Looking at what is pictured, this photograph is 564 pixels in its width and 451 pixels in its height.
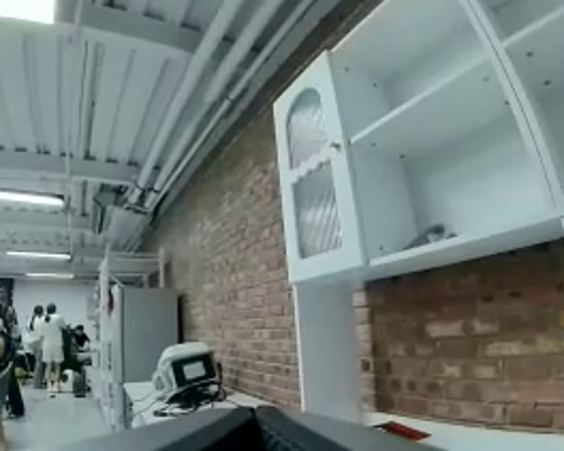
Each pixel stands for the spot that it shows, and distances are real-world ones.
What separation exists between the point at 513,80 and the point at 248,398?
5.480 ft

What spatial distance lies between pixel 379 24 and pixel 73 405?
5.20 m

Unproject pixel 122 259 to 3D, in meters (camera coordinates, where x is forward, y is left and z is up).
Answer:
(3.206, 1.707, -0.352)

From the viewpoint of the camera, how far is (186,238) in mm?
2782

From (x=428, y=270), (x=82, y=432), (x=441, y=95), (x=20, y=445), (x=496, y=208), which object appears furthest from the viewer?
(x=82, y=432)

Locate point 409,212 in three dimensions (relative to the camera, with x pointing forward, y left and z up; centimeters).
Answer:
(87.3, -35.3, 3.8)

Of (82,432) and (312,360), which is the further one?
(82,432)

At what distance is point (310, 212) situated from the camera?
0.90 m

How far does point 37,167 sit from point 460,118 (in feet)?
11.43

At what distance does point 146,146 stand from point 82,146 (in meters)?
0.64

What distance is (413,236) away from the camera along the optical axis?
2.801 feet

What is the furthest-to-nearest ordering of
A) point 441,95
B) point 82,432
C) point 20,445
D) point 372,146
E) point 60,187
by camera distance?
point 60,187 → point 82,432 → point 20,445 → point 372,146 → point 441,95

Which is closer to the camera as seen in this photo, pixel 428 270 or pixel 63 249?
pixel 428 270

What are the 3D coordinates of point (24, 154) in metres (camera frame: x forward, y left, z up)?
(2.648, 2.544, 0.752)

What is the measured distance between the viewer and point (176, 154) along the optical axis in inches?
94.50

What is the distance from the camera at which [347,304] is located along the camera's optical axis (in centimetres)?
103.0

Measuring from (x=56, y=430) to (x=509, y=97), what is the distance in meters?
4.19

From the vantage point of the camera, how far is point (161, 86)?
2.22 meters

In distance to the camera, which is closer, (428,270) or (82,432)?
(428,270)

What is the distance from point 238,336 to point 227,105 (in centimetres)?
141.3

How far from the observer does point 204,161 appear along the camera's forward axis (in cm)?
259.4

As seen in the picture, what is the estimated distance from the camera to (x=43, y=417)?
9.543ft

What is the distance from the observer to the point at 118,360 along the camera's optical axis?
2304 mm
